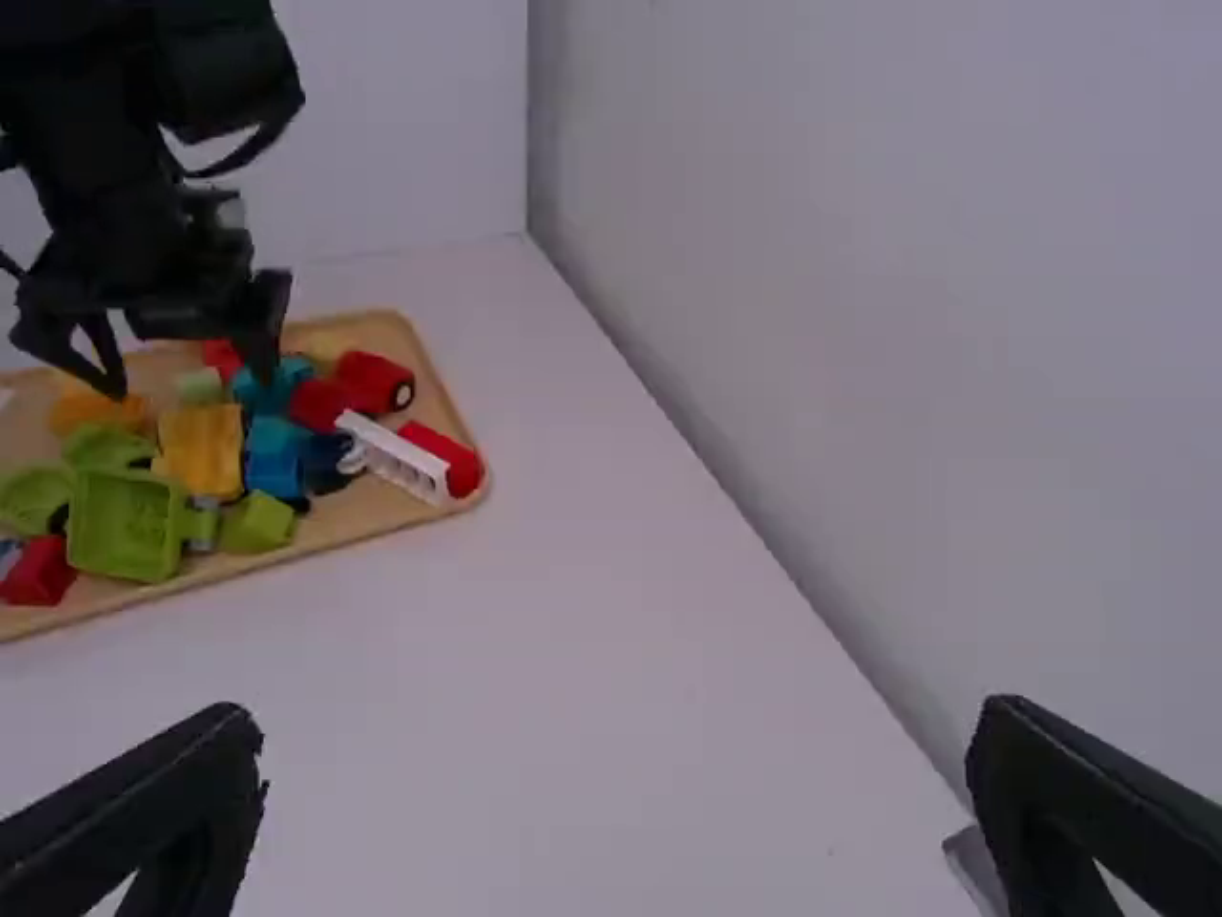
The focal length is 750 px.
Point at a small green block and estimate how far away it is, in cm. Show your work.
Position in the image: (260, 524)
Endpoints: (257, 491), (257, 551)
Size in pixels = 551 − 491 = 60 px
Real size ≈ 3.9 cm
Depth = focal length × real size / size in pixels = 750 × 3.9 / 60 = 48.8 cm
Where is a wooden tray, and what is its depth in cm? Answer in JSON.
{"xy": [367, 511], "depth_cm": 53.6}
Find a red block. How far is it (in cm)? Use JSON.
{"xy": [41, 577], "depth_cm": 44.4}
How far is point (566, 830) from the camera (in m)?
0.394
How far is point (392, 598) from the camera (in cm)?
48.8
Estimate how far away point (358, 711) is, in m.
0.430
